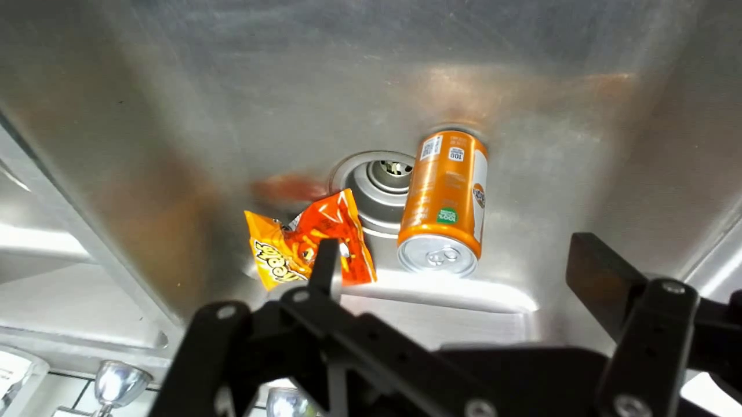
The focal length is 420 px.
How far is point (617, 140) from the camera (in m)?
0.286
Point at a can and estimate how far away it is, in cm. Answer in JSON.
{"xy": [441, 189], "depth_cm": 29.0}
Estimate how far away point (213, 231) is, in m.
0.423
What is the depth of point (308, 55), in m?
0.299
